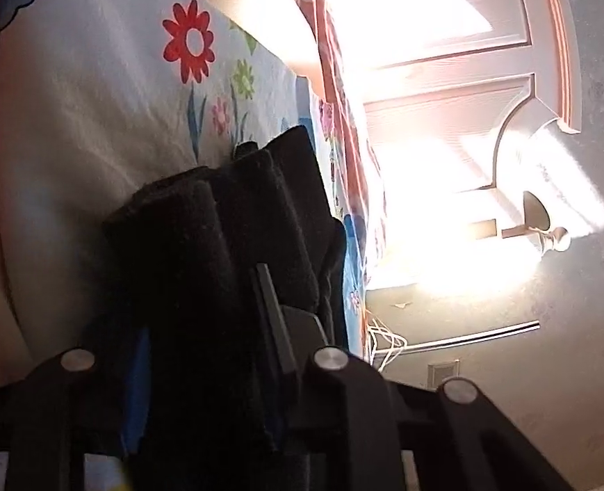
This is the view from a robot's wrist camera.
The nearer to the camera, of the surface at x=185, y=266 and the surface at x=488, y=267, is the surface at x=185, y=266.
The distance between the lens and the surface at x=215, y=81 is 0.176 m.
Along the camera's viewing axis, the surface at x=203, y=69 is 0.165 m out.
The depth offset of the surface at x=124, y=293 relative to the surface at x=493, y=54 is -0.826 m.
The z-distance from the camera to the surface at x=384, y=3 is 0.953 m.
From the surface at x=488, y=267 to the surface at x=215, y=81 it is 1.033 m.
